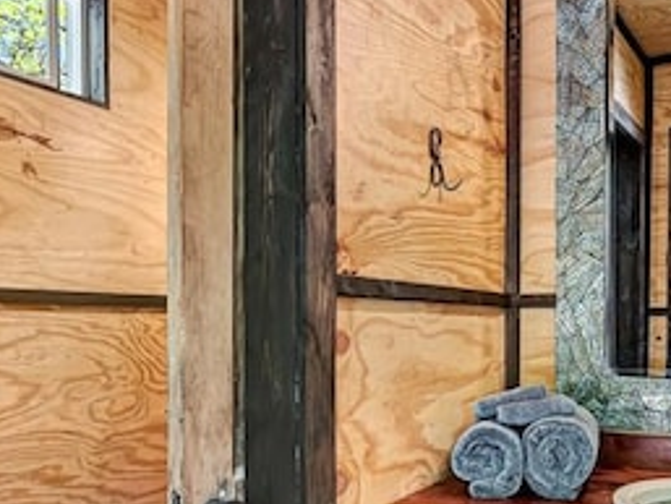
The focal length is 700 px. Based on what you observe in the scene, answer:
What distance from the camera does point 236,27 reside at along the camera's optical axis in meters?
1.26

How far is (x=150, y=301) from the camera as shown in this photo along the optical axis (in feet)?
8.05

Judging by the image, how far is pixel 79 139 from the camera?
91.6 inches

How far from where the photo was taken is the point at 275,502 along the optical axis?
1.15 m

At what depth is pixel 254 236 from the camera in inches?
48.2

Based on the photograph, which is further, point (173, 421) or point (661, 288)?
point (661, 288)

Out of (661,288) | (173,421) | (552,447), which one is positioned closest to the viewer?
(173,421)

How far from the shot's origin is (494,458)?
1.35m

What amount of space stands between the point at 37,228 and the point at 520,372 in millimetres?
1416

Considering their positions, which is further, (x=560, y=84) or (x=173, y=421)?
(x=560, y=84)

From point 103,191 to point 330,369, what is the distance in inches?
55.9

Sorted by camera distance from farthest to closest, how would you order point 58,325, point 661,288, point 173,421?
point 58,325 > point 661,288 > point 173,421

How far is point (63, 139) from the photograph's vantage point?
2282 mm

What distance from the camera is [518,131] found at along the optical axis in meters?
1.80

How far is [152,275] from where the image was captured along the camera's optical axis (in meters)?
2.47

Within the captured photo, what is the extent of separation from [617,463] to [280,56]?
116 cm

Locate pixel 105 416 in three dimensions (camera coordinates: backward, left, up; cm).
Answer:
(-228, 69, -52)

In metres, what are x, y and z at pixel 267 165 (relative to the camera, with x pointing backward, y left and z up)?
(-1.22, 0.10, 0.13)

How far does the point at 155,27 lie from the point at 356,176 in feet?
5.02

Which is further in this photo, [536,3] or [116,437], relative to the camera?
[116,437]

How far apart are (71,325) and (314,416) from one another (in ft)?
4.27

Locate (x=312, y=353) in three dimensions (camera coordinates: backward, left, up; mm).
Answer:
(-1160, 31, -171)

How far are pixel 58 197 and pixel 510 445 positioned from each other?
1.54 meters
